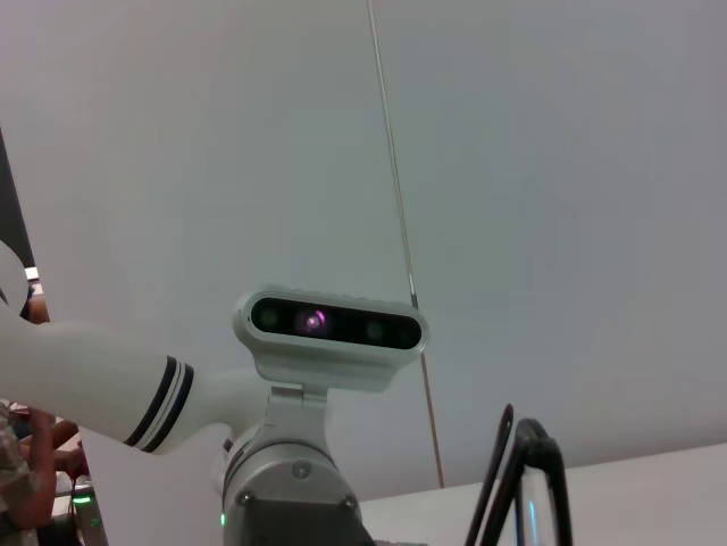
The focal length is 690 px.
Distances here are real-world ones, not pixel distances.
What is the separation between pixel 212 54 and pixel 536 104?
1.121ft

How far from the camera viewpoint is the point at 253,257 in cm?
75.3

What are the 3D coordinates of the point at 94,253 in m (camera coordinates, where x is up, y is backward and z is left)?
(0.024, -0.751, 0.300)

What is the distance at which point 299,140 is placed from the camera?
0.732 meters

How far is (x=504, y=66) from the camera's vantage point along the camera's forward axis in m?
0.724

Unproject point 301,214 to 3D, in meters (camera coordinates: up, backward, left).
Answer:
(0.066, -0.745, 0.076)

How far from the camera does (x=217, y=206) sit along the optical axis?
74.2cm

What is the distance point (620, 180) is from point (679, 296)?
145 millimetres

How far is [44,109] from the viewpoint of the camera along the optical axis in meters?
0.723

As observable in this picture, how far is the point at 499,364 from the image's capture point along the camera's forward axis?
2.551 feet

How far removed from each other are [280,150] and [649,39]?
40.1cm

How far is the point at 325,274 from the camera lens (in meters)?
0.757

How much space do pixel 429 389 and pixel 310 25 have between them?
0.414 metres

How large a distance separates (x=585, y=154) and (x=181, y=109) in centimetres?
43.0

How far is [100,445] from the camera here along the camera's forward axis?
2.637 ft

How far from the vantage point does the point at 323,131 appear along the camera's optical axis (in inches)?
28.76

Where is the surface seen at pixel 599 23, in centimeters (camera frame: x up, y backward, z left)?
(26.0, -71.8, -23.6)

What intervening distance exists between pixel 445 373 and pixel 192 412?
0.402 metres
